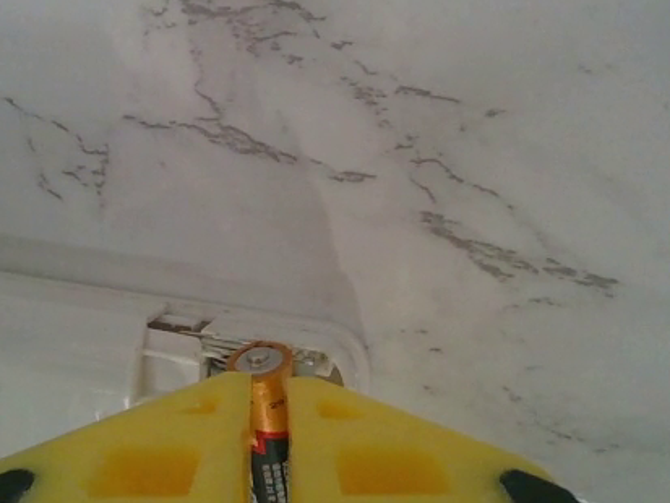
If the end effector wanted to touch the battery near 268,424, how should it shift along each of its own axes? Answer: 0.0 centimeters to the left, then 0.2 centimeters down, then 0.1 centimeters back
